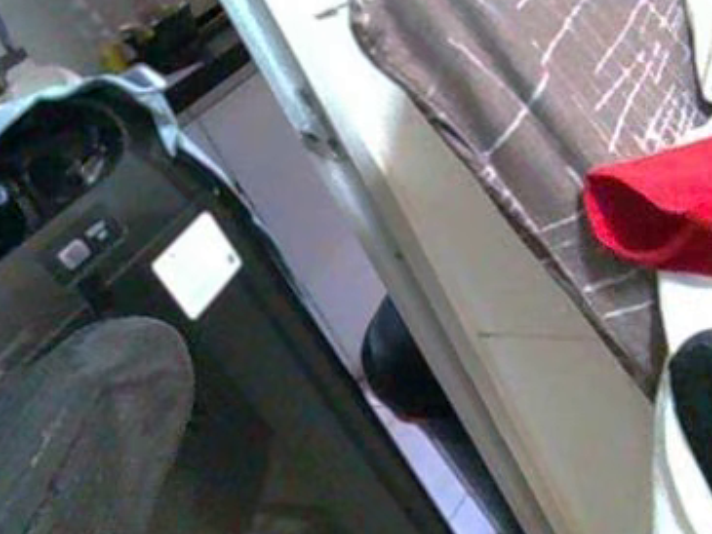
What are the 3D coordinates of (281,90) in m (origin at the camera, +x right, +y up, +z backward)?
(-0.051, 0.121, -0.549)

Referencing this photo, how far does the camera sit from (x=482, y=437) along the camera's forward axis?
0.711m

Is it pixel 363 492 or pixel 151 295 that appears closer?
pixel 151 295

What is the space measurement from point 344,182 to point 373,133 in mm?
58

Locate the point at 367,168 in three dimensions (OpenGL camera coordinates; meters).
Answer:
(0.008, 0.069, -0.561)

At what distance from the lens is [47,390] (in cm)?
7.5

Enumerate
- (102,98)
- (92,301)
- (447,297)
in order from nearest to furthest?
(92,301), (102,98), (447,297)

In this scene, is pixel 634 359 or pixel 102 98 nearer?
pixel 634 359

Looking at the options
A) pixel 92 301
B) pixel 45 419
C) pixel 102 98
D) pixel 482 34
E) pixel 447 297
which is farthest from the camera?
pixel 447 297

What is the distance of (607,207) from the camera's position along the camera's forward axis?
0.997 feet

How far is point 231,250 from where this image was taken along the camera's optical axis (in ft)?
1.805

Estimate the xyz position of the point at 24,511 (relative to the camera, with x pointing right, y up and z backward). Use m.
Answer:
(-0.026, -0.019, -0.062)

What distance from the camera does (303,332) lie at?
0.596 m

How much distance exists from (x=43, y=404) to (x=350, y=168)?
1.681 feet

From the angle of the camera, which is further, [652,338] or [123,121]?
[123,121]

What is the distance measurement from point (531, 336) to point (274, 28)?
11.46 inches

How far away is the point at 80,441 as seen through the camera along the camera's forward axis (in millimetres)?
71

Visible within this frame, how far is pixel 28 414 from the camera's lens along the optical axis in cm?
7.2

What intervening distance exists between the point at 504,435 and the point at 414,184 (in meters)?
0.261

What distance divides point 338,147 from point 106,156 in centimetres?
15.8

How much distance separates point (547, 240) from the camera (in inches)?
12.85

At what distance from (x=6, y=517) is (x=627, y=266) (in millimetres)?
290

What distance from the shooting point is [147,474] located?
0.294 feet
